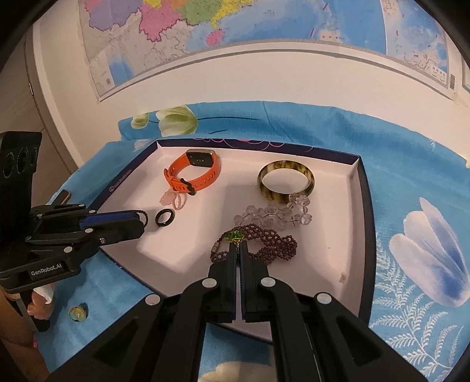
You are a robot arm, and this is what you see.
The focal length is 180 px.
Q: Jaw opening for the orange watch? I need it in centimetres. Reply in plain English.
A: For the orange watch, the width is 6.6 centimeters.
Q: Let me know the depth of the orange watch. I need it in centimetres. Reply in plain English.
A: The depth at the orange watch is 22.5 centimeters.
